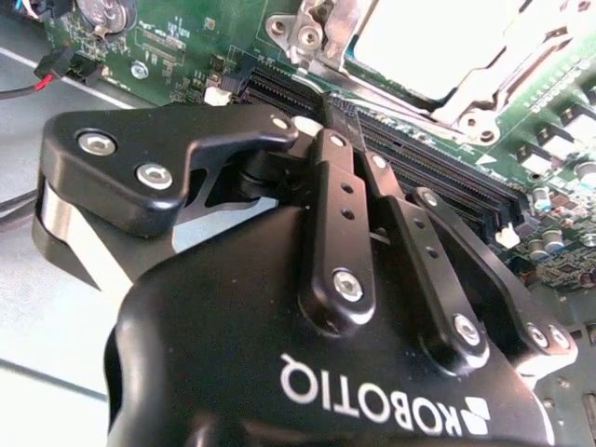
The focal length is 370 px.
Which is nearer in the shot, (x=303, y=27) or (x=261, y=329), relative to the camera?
(x=261, y=329)

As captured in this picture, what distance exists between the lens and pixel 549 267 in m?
0.172

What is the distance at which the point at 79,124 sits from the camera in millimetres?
83

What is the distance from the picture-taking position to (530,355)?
91mm

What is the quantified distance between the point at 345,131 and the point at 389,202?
43 mm

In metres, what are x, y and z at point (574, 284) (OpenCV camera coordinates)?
(0.133, 0.032, 0.176)

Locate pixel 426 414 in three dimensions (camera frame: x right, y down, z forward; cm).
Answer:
(2.4, 3.6, 6.8)

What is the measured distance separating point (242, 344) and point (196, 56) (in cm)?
11.7

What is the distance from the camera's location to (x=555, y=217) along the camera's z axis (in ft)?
0.502

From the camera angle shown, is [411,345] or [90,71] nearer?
[411,345]

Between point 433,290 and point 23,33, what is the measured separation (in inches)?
7.99

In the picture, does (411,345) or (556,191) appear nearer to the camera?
(411,345)

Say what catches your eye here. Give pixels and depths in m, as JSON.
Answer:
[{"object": "bent metal locking lever", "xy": [312, 22], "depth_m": 0.121}, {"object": "metal cpu cover", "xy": [466, 98], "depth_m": 0.124}]

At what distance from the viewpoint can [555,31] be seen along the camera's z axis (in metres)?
0.110

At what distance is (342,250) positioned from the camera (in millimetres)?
83

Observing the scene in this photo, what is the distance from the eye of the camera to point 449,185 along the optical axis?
15.5 centimetres

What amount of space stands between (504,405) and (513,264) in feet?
0.386

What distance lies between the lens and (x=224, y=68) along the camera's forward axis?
141 millimetres
